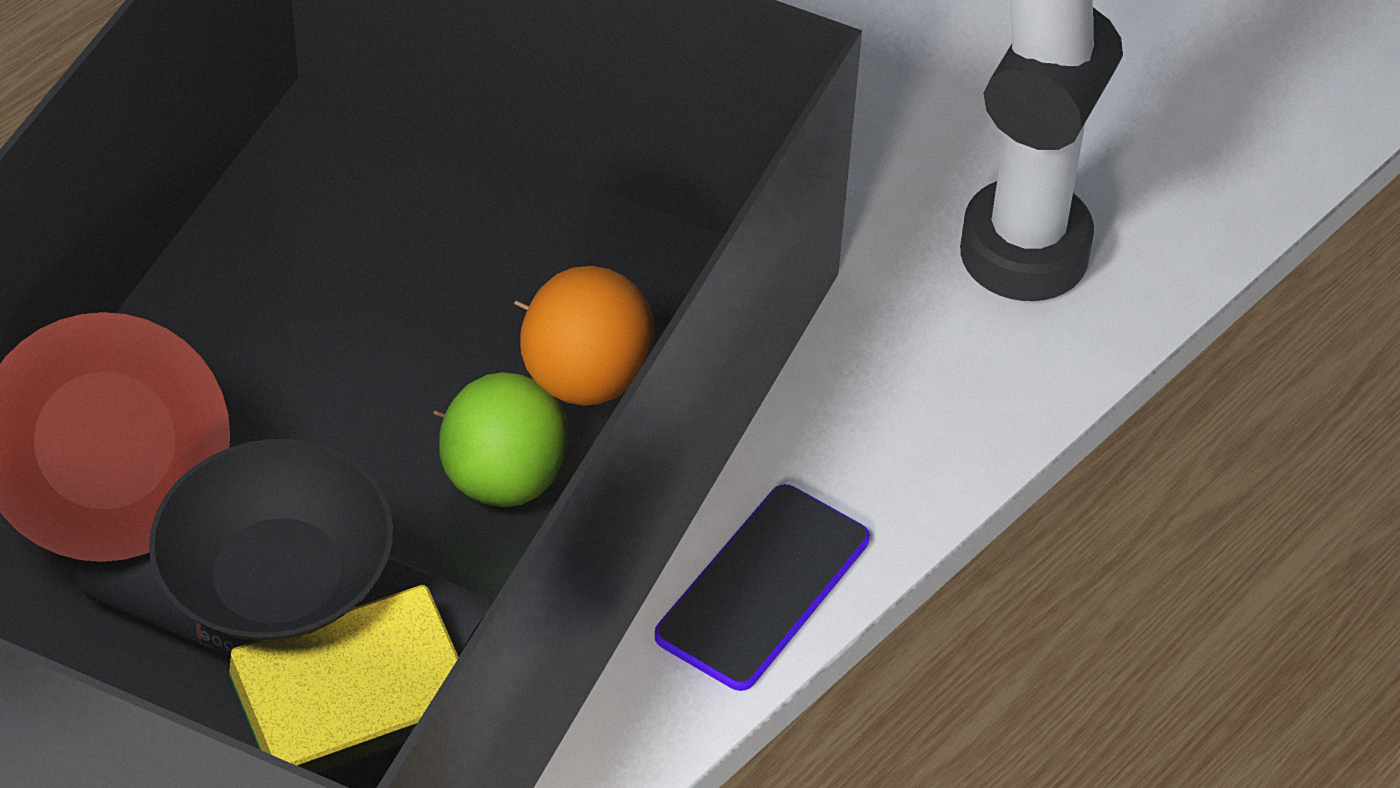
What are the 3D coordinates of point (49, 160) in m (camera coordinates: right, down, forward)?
(-0.380, -0.136, 1.906)

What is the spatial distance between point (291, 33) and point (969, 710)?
110.0 cm

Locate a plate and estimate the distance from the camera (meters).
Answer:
(101, 431), 1.861 meters

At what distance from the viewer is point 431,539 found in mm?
1961

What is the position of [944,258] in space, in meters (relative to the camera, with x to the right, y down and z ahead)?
(0.159, -0.088, 2.120)

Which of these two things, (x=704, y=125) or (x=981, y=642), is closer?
(x=704, y=125)

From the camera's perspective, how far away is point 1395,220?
11.081ft

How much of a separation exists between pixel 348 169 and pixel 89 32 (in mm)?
1425

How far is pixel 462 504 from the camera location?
1.978 m

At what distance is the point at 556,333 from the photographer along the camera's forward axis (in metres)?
1.907

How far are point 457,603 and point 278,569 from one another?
0.103 metres

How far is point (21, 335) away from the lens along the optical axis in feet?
6.409

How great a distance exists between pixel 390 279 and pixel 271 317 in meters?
0.081

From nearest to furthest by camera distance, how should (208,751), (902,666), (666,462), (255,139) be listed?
(208,751), (666,462), (255,139), (902,666)

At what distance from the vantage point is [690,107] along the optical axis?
80.60 inches

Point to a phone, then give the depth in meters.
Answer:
(762, 587), 1.940 meters

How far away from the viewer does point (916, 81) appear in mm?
2220

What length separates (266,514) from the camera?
181.8cm
